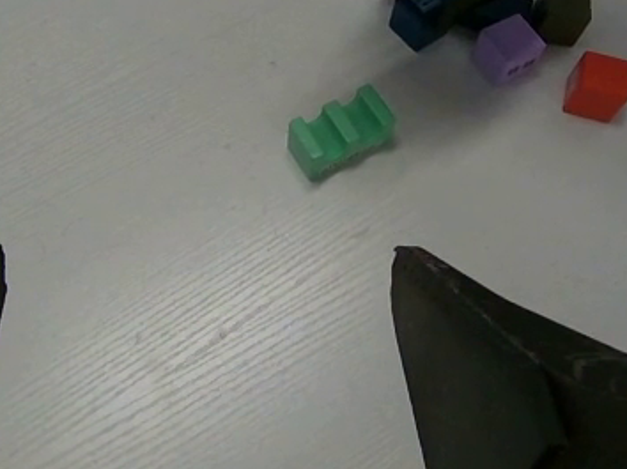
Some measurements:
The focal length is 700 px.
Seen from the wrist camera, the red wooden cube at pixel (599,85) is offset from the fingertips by 236 millimeters right.
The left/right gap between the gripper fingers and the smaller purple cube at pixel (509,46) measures 187 millimeters right.
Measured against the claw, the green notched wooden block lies right.
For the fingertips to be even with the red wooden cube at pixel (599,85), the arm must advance 233 millimeters.
